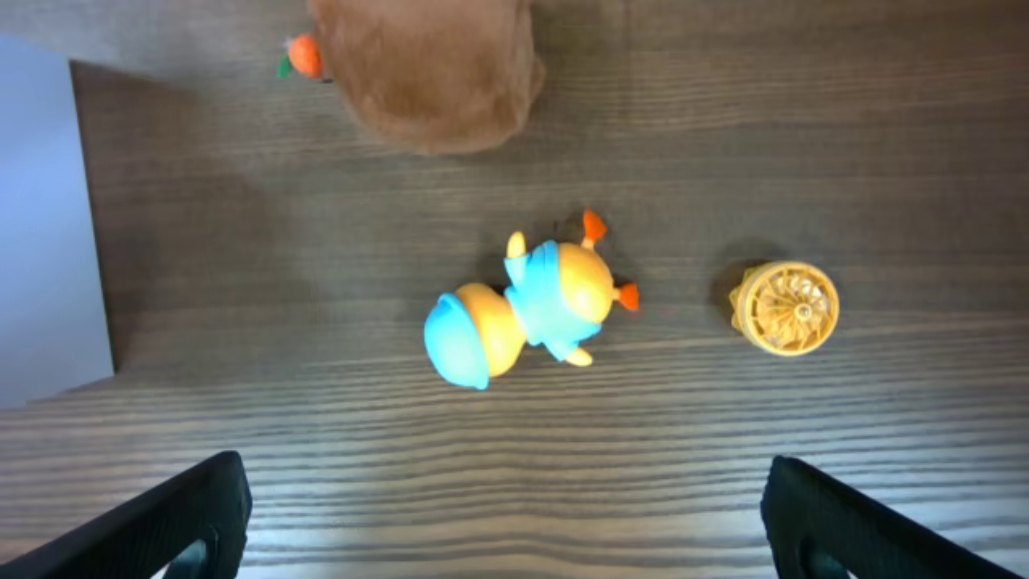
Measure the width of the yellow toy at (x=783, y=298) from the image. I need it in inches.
2.1
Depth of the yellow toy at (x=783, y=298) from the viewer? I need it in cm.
27.5
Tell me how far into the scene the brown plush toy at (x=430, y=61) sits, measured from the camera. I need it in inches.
8.3
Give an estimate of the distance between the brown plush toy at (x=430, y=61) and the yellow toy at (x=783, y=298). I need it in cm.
21.2
